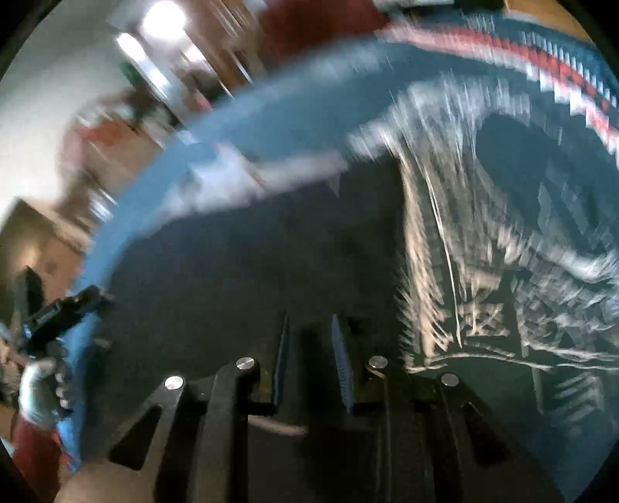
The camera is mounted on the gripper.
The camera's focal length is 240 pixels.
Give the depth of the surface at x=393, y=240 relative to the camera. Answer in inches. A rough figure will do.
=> approximately 6 inches
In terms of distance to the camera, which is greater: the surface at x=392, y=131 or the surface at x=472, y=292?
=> the surface at x=392, y=131
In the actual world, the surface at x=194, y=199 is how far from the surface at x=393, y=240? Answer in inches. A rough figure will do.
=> approximately 11 inches
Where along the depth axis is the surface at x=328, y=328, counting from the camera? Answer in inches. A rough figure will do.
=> approximately 5 inches
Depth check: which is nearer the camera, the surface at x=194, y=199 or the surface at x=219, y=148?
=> the surface at x=194, y=199
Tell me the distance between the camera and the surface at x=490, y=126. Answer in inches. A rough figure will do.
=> approximately 5 inches
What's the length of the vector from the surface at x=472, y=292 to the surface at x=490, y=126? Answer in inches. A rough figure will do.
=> approximately 6 inches
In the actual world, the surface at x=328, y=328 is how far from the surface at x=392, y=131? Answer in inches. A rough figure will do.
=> approximately 7 inches
